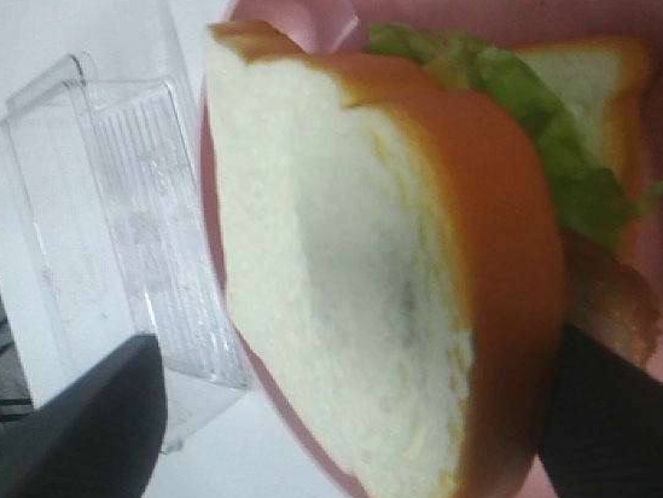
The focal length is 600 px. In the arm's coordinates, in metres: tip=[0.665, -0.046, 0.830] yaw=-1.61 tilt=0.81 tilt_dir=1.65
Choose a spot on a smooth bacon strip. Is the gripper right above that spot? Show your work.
Smooth bacon strip: at (612, 302)
Going straight down, the gripper lands at: (335, 366)
Offset right in the picture ≈ 0.034 m
Offset up in the picture ≈ 0.009 m
Picture right, in the arm's axes = (cos(yaw), sin(yaw)) = (cos(-1.61), sin(-1.61)) = (-0.039, -0.999)
Picture up, in the arm's axes = (-sin(yaw), cos(yaw)) = (0.999, -0.039)
Move = offset right * picture right + offset up * picture up = 0.034 * (-0.039, -0.999) + 0.009 * (0.999, -0.039) = (0.008, -0.034) m
Goal = tip + move = (0.665, -0.046) + (0.008, -0.034) = (0.673, -0.080) m
Length of the move = sqrt(0.008^2 + (-0.034)^2) = 0.035 m
Lined up (within 0.02 m)? 0.035 >= 0.02, so no
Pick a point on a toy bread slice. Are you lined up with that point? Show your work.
Toy bread slice: at (393, 239)
Going straight down, the gripper lands at: (335, 366)
Offset right in the picture ≈ 0.013 m
Offset up in the picture ≈ 0.034 m
Picture right, in the arm's axes = (cos(yaw), sin(yaw)) = (cos(-1.61), sin(-1.61)) = (-0.039, -0.999)
Picture up, in the arm's axes = (-sin(yaw), cos(yaw)) = (0.999, -0.039)
Move = offset right * picture right + offset up * picture up = 0.013 * (-0.039, -0.999) + 0.034 * (0.999, -0.039) = (0.033, -0.014) m
Goal = tip + move = (0.665, -0.046) + (0.033, -0.014) = (0.698, -0.060) m
Length of the move = sqrt(0.033^2 + (-0.014)^2) = 0.036 m
Lined up (within 0.02 m)? 0.036 >= 0.02, so no
